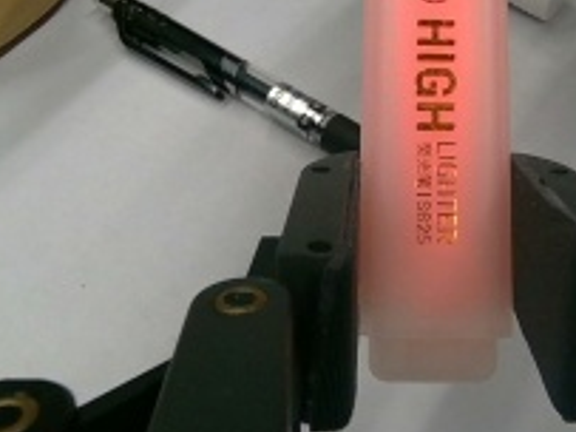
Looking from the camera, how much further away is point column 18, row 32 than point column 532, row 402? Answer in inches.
2.6

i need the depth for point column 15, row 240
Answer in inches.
7.2

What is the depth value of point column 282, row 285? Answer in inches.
3.0

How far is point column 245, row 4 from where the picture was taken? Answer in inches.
8.7

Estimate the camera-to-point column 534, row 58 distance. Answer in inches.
7.8

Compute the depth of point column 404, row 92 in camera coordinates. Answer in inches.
3.6

